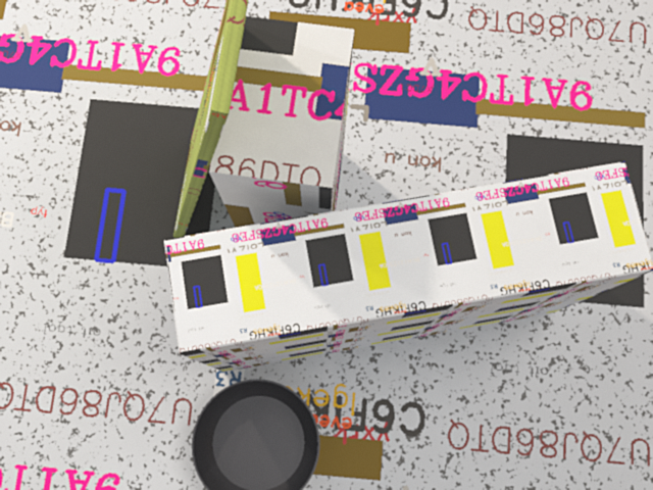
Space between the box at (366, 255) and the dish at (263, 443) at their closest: 0.3 inches
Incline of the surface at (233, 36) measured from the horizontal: 14°
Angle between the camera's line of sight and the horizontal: 77°
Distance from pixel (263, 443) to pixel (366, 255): 7.4 inches
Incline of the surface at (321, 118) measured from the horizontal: 0°
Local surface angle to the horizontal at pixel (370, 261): 0°
